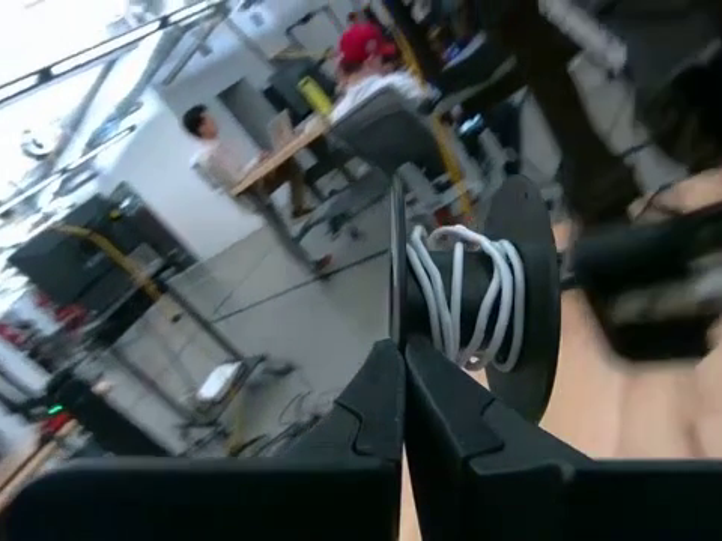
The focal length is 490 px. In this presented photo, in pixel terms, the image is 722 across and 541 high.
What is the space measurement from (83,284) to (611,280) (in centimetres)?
272.5

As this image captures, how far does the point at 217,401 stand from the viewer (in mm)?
2929

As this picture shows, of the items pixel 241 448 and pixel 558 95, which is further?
pixel 241 448

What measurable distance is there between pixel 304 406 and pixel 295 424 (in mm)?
107

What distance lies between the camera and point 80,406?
5.489 feet

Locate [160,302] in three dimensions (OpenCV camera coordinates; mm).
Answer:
(-1139, 183, 2755)

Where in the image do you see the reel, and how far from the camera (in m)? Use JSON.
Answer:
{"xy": [474, 298], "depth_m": 0.138}

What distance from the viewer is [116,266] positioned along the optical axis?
8.310 feet

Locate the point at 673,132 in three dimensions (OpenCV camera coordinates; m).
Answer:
(0.181, -0.080, 0.280)

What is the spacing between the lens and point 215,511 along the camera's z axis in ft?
0.11

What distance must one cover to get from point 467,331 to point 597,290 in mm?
91

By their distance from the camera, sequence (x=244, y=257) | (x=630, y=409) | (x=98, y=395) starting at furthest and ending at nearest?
(x=244, y=257) > (x=98, y=395) > (x=630, y=409)

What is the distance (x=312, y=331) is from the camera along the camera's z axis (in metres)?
3.21

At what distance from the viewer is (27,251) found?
7.694 ft

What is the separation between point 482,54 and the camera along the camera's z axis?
92.2cm

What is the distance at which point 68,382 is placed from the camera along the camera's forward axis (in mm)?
1656

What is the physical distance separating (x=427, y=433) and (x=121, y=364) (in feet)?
10.75

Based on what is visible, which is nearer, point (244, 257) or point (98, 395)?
point (98, 395)
